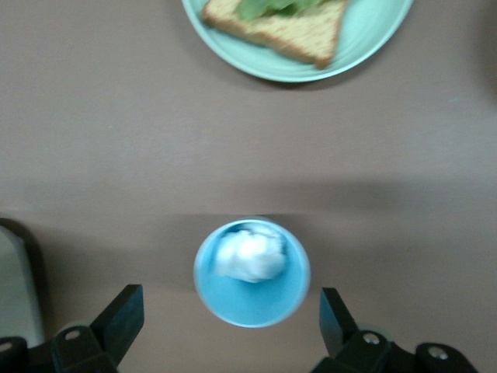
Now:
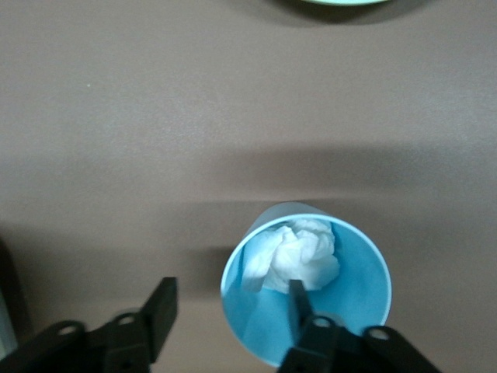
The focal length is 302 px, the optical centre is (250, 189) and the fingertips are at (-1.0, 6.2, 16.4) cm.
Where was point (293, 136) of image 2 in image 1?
[257, 168]
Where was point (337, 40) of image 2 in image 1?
[289, 101]
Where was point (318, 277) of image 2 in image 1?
[269, 269]
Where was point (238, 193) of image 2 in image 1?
[216, 209]
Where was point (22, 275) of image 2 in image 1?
[48, 266]
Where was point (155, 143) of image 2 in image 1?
[157, 169]
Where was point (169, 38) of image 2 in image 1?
[170, 95]
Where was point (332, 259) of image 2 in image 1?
[280, 256]
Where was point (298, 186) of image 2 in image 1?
[261, 205]
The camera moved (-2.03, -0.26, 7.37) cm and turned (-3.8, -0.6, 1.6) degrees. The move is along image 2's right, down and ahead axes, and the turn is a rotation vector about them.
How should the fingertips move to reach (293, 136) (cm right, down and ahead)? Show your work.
Same point in image 1: (257, 168)
Lens distortion: small
With the camera's turn undone = (257, 168) rotated by (3.8, 0.6, -1.6) degrees = (259, 148)
Disparity in x = 259 - 293 = -34 px
Pixels from centre = 259 - 250 = 9 px
Depth = (focal length * move right - pixels from centre * move ahead) / disparity = (302 * (-2.03) - 9 * 7.37) / (-34) = (-613.06 - 66.33) / (-34) = -679.39 / (-34) = 20.0 cm
Right of the camera = (x - centre x) * depth / focal length = (293 - 250) * 20.0 / 302 = 2.8 cm
Down from the camera = (y - centre y) * depth / focal length = (136 - 189) * 20.0 / 302 = -3.5 cm
From the fingertips = (right, down, depth) - fingertips = (2.8, -3.5, 20.0) - (-1.0, 6.2, 16.4) = (3.8, -9.7, 3.6) cm
Between the fingers? no
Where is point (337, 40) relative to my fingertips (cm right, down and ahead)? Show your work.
Same point in image 1: (289, 101)
Lens distortion: small
With the camera's turn undone = (289, 101) rotated by (3.8, 0.6, -1.6) degrees = (290, 78)
Disparity in x = 290 - 337 = -47 px
Pixels from centre = 290 - 250 = 40 px
Depth = (focal length * move right - pixels from centre * move ahead) / disparity = (302 * (-2.03) - 40 * 7.37) / (-47) = (-613.06 - 294.8) / (-47) = -907.86 / (-47) = 19.3 cm
Right of the camera = (x - centre x) * depth / focal length = (337 - 250) * 19.3 / 302 = 5.6 cm
Down from the camera = (y - centre y) * depth / focal length = (40 - 189) * 19.3 / 302 = -9.5 cm
From the fingertips = (right, down, depth) - fingertips = (5.6, -9.5, 19.3) - (-1.0, 6.2, 16.4) = (6.6, -15.7, 2.9) cm
Between the fingers? no
